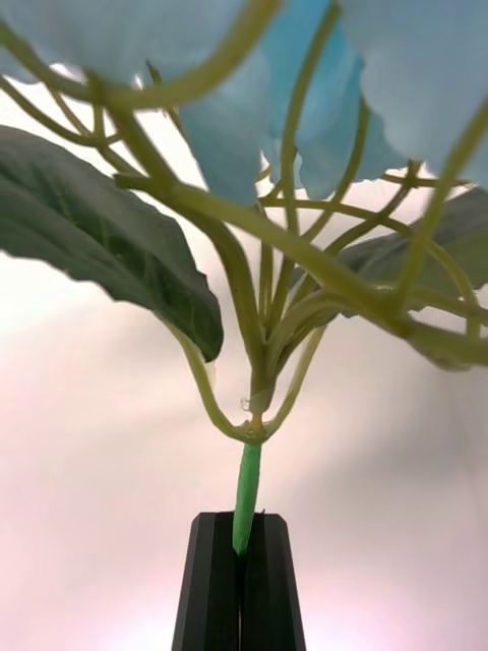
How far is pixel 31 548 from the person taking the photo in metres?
0.223

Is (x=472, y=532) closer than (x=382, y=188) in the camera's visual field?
No

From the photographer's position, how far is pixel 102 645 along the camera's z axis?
0.759ft

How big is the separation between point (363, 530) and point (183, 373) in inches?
5.57

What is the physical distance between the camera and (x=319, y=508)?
23.1 cm

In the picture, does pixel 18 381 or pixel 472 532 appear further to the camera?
pixel 472 532

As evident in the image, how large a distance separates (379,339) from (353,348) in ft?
0.052

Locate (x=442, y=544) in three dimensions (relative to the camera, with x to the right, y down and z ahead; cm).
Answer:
(12.1, 13.2, 23.8)

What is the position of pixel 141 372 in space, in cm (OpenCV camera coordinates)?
(-5.4, 2.6, 21.8)

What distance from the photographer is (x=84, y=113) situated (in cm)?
20.3

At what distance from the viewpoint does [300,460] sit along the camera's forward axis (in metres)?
0.227

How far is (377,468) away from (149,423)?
0.437 ft

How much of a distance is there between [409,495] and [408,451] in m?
0.028

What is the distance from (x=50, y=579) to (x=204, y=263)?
200 millimetres

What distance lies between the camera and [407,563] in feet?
0.780

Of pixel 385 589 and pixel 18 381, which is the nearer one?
pixel 18 381

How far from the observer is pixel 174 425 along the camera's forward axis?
221mm

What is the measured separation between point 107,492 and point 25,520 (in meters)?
0.048

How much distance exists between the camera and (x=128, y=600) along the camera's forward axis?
0.230m

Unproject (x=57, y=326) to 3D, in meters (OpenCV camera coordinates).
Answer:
(-0.099, 0.000, 0.213)

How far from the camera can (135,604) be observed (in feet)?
0.755
